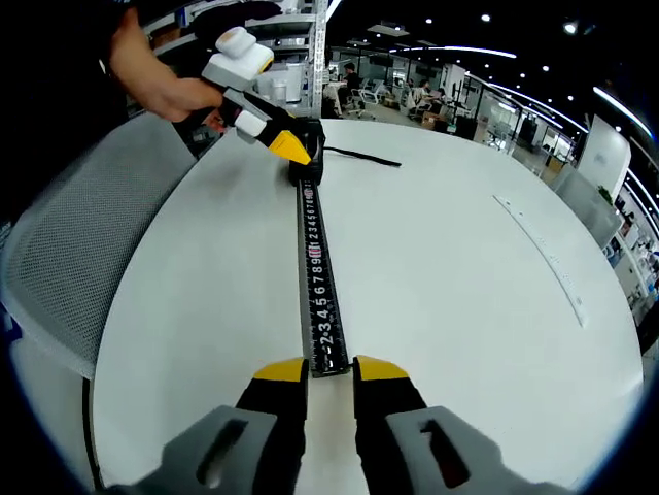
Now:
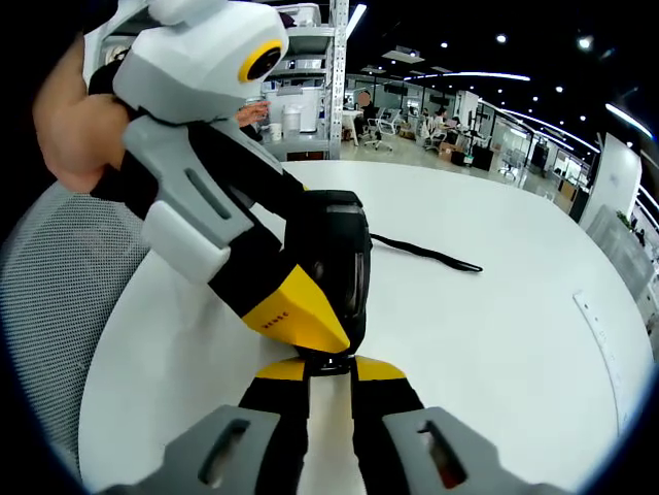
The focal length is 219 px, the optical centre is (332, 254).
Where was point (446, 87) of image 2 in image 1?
[432, 59]
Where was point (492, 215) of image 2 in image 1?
[429, 149]
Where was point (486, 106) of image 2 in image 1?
[473, 80]
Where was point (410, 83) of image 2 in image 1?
[395, 55]
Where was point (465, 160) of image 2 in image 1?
[449, 129]
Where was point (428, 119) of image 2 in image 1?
[414, 89]
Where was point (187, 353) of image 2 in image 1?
[230, 196]
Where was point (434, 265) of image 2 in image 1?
[368, 163]
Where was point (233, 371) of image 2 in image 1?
[256, 197]
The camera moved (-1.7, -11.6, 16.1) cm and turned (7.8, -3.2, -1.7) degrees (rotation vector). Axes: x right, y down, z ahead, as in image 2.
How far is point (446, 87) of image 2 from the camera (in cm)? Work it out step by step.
Match in image 1: (432, 59)
Lens distortion: too large to triangulate
Estimated depth ≈ 401.2 cm
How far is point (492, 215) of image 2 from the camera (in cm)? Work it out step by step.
Match in image 1: (429, 149)
Lens distortion: too large to triangulate
Estimated depth ≈ 31.6 cm
